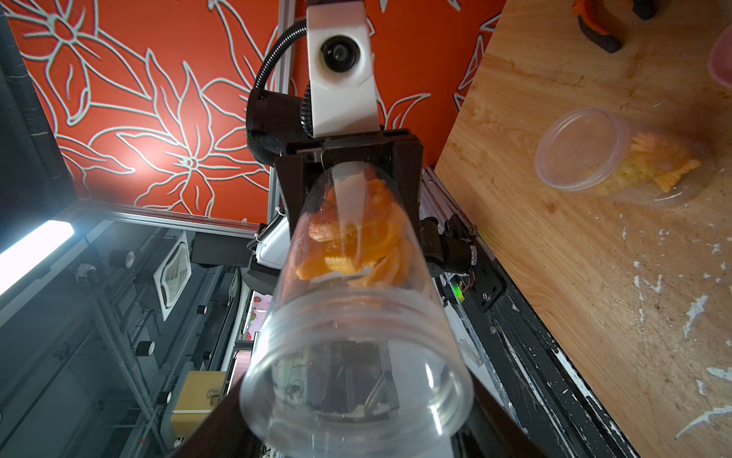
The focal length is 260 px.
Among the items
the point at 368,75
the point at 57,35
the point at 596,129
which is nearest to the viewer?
the point at 368,75

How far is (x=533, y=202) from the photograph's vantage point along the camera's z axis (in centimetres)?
38.8

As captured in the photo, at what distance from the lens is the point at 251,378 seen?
0.201 ft

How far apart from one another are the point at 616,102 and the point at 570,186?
17.6 centimetres

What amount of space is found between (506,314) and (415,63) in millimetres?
528

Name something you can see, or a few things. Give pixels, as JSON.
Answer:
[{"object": "cookies", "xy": [356, 234]}]

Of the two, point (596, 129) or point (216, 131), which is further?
point (216, 131)

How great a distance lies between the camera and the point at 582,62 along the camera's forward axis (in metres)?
0.343

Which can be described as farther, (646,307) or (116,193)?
(116,193)

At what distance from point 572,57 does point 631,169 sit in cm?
22.2

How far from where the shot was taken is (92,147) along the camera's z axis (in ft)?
2.049

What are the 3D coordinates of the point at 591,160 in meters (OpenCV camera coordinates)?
(0.190, -0.047, 0.208)

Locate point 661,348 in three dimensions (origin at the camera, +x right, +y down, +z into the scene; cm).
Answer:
(28.1, 10.8, 23.7)

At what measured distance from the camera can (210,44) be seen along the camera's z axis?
0.537 meters

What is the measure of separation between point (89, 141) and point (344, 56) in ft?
2.654

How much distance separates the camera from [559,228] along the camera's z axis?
34.3 centimetres

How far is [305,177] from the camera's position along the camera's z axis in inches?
6.50

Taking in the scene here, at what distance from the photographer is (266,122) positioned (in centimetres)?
23.8
